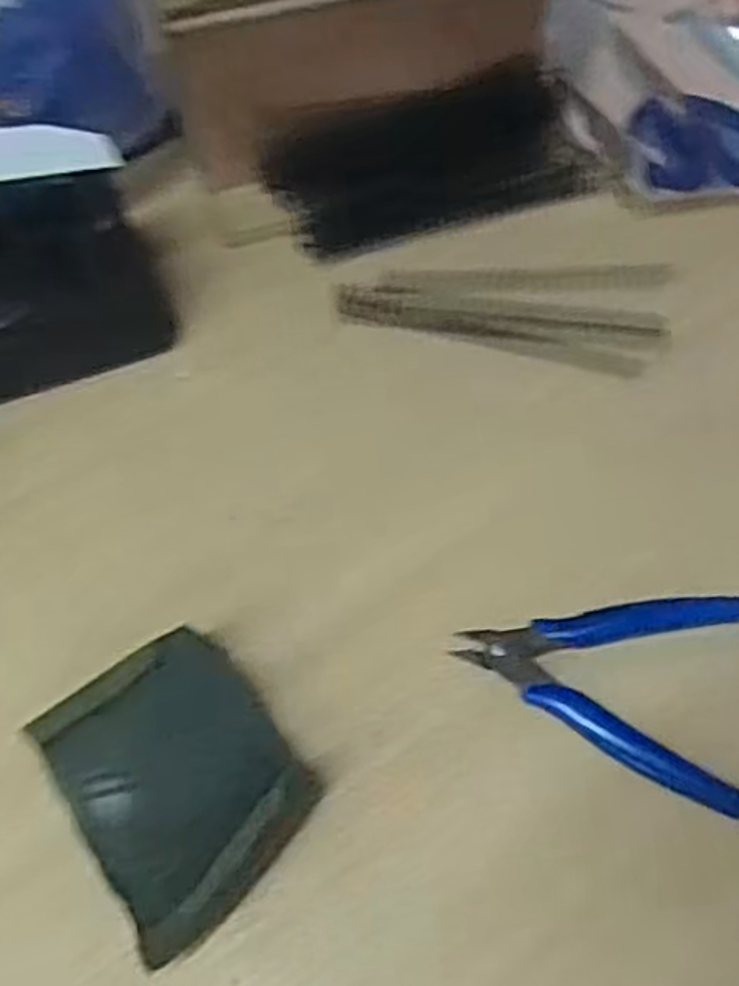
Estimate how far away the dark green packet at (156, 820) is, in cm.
35.1
